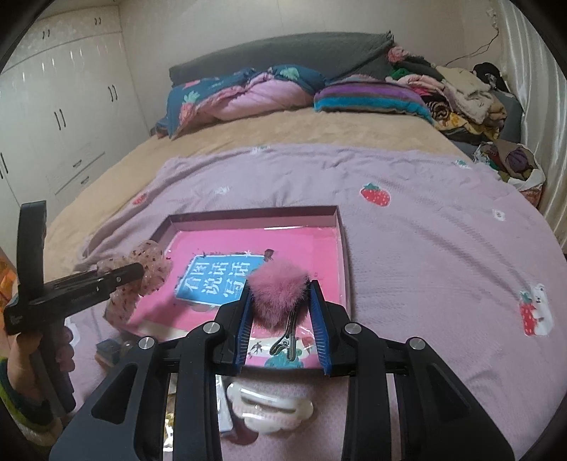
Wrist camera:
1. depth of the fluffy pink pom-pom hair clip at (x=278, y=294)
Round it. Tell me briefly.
The fluffy pink pom-pom hair clip at (x=278, y=294) lies at roughly 4in from the camera.
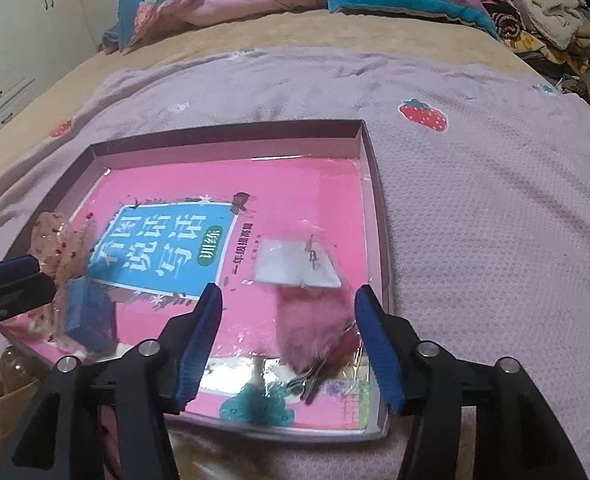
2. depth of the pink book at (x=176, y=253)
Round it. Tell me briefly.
The pink book at (x=176, y=253) lies at roughly 8in from the camera.
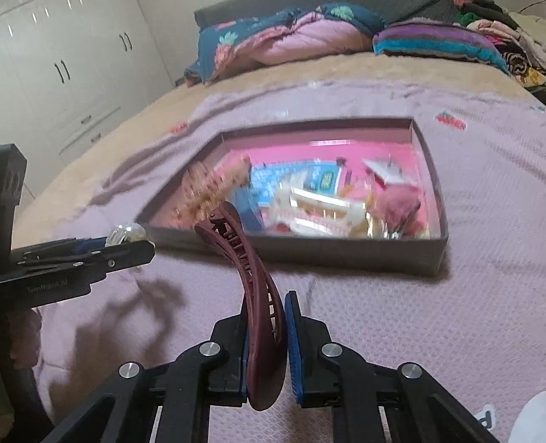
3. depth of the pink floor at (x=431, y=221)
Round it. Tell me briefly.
The pink floor at (x=431, y=221) lies at roughly 8in from the camera.
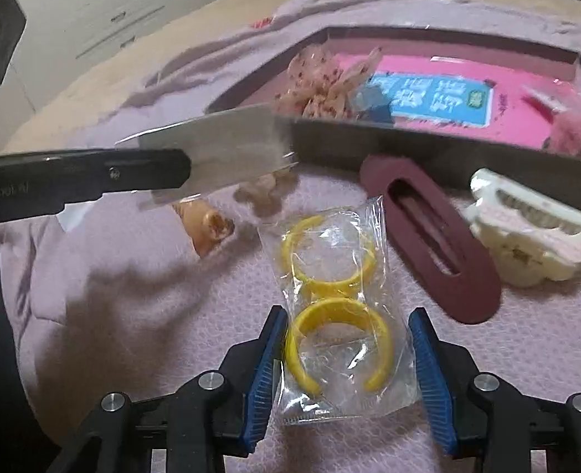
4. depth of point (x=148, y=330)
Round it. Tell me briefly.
Point (x=148, y=330) lies at roughly 7in from the camera.
